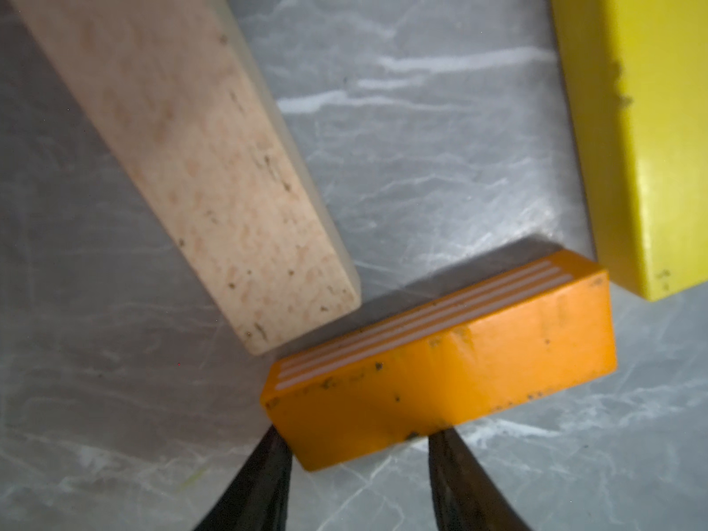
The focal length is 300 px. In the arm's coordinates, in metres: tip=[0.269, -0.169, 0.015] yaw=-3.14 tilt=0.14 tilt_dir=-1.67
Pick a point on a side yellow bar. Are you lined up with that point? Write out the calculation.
Side yellow bar: pixel (680, 71)
Going straight down, the gripper lands at: (362, 428)
Offset right in the image ≈ 0.058 m
Offset up in the image ≈ 0.091 m
Image right, in the arm's axes = (cos(yaw), sin(yaw)) = (cos(-3.14), sin(-3.14)) = (-1.000, -0.002)
Image up, in the arm's axes = (-sin(yaw), cos(yaw)) = (0.002, -1.000)
Move = offset right * image right + offset up * image up = 0.058 * (-1.000, -0.002) + 0.091 * (0.002, -1.000) = (-0.058, -0.091) m
Goal = tip + move = (0.269, -0.169) + (-0.058, -0.091) = (0.211, -0.260) m
Distance to move = sqrt((-0.058)^2 + (-0.091)^2) = 0.108 m
Lined up (within 0.02 m)? 0.108 >= 0.02, so no
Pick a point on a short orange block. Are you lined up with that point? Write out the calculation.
Short orange block: pixel (512, 340)
Going straight down, the gripper lands at: (362, 428)
Offset right in the image ≈ 0.035 m
Offset up in the image ≈ 0.039 m
Image right, in the arm's axes = (cos(yaw), sin(yaw)) = (cos(-3.14), sin(-3.14)) = (-1.000, -0.002)
Image up, in the arm's axes = (-sin(yaw), cos(yaw)) = (0.002, -1.000)
Move = offset right * image right + offset up * image up = 0.035 * (-1.000, -0.002) + 0.039 * (0.002, -1.000) = (-0.035, -0.039) m
Goal = tip + move = (0.269, -0.169) + (-0.035, -0.039) = (0.234, -0.208) m
Distance to move = sqrt((-0.035)^2 + (-0.039)^2) = 0.052 m
Lined up (within 0.02 m)? 0.052 >= 0.02, so no
